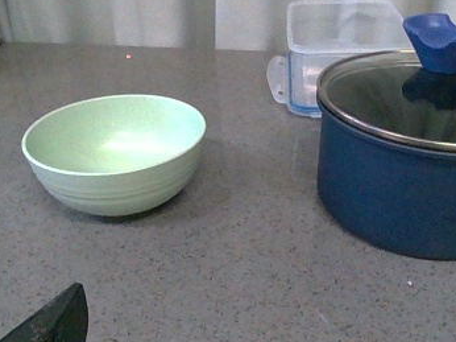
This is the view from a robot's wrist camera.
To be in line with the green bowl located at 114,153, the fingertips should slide 123 millimetres left.
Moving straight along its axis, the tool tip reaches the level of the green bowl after 318 millimetres.
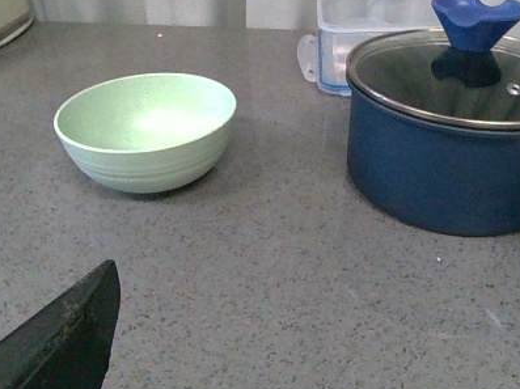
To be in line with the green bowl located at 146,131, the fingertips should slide 123 millimetres left.
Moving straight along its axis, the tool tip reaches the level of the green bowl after 318 millimetres.
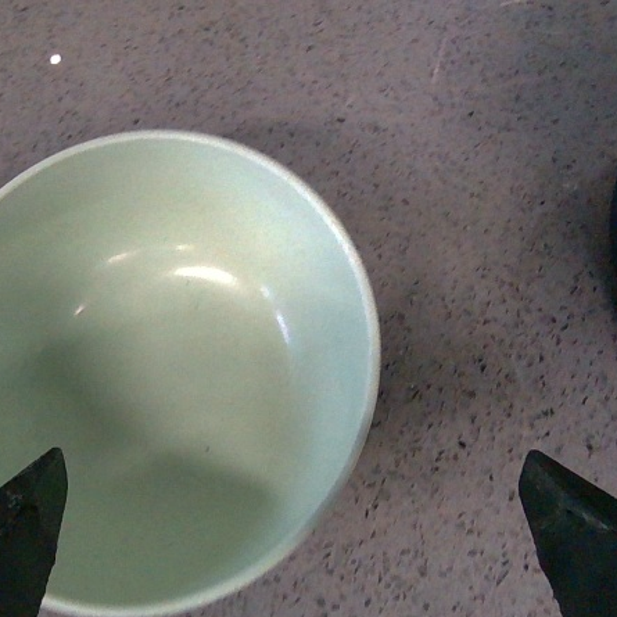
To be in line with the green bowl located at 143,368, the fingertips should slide 41 millimetres left.
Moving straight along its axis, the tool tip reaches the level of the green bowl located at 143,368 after 92 millimetres.
